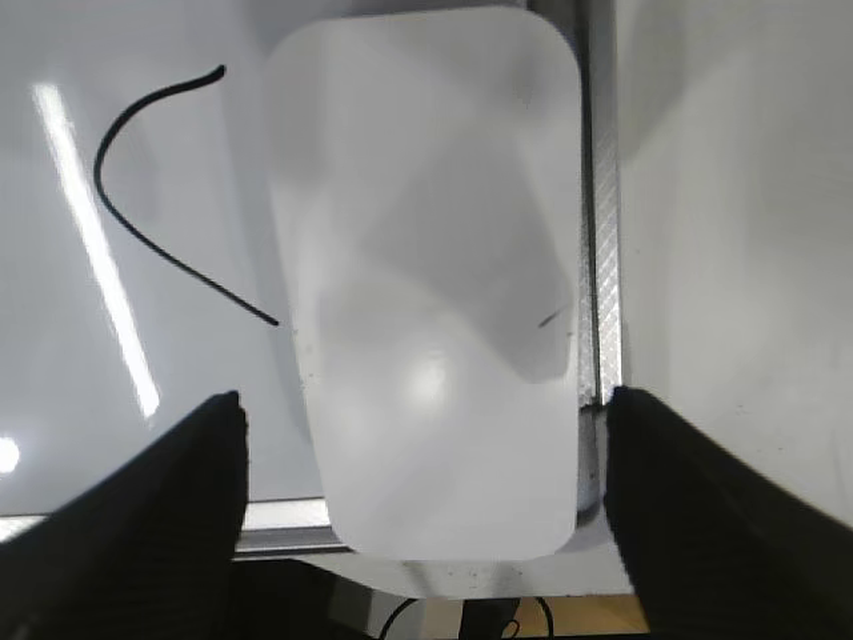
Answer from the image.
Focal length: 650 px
Looking at the fingertips, which is closer: the frame rail or the eraser?

the eraser

